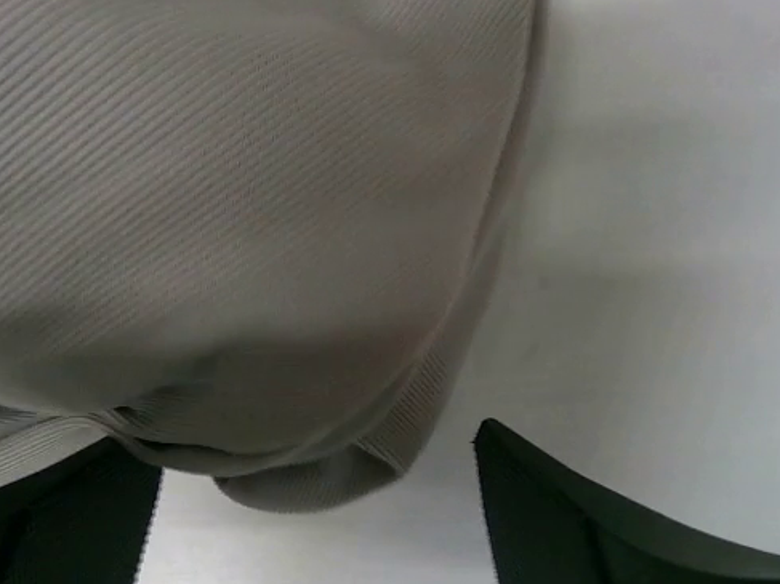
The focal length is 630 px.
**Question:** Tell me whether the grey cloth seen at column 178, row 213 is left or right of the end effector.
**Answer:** Left.

